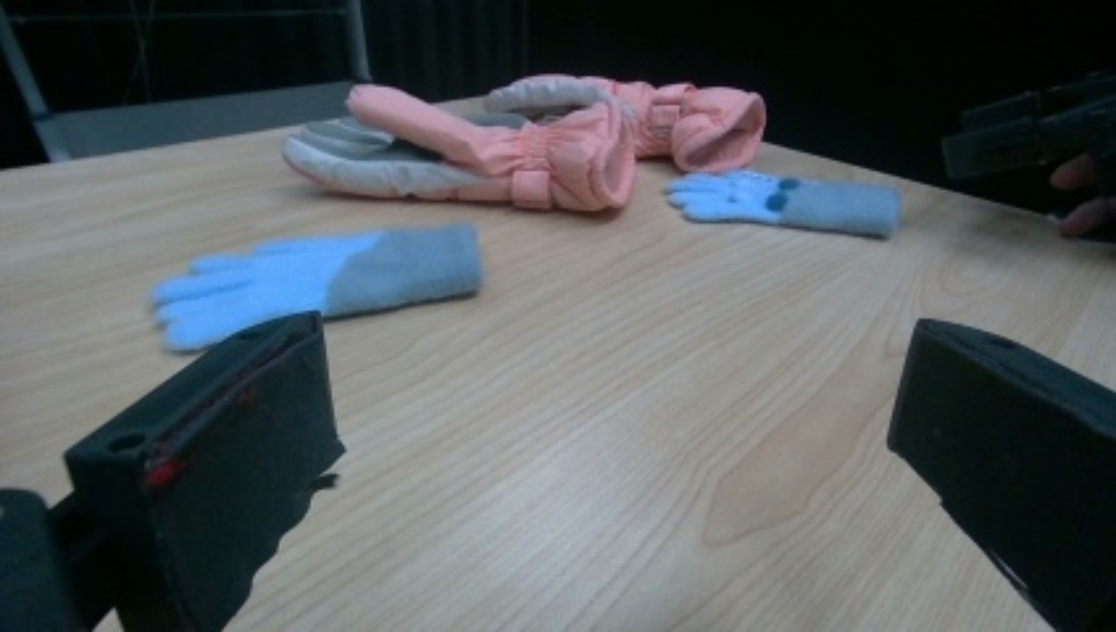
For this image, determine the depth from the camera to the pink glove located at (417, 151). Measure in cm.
33.9cm.
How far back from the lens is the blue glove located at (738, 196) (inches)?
13.8in.
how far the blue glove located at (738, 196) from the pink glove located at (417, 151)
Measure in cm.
19.6cm.
